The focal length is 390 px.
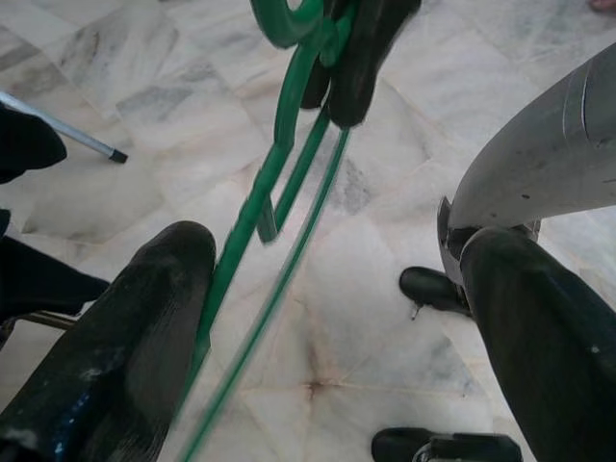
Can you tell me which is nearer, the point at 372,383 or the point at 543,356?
the point at 543,356

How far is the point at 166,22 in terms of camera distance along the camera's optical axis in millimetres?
1029

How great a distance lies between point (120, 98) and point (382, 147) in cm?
66.5

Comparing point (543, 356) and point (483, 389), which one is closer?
point (543, 356)

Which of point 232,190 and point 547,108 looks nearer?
point 547,108

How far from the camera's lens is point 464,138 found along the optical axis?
0.847 metres

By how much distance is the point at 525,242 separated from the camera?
86mm

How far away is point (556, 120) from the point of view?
9.22 inches

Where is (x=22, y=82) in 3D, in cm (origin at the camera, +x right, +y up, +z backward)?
(-75.6, 40.0, -100.4)

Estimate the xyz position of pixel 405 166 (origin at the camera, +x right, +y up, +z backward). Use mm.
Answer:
(209, 146, -830)

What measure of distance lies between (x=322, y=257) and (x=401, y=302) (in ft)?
0.572

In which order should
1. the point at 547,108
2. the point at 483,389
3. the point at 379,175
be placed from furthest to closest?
the point at 379,175, the point at 483,389, the point at 547,108

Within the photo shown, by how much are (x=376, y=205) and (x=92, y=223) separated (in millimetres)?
630

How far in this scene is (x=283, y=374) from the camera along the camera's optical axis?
69.4 cm

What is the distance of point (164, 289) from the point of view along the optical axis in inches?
2.65

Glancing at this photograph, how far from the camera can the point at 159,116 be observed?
93.3cm

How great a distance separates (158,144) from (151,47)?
0.302 meters

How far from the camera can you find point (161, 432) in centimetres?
7.1

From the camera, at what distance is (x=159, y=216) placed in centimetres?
85.0

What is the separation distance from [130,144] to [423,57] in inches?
29.11

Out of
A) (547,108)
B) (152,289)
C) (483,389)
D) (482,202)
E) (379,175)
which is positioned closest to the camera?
(152,289)

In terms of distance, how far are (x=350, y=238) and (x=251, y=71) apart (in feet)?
1.650

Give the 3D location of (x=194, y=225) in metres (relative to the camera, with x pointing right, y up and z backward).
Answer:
(-0.028, 0.002, -0.094)
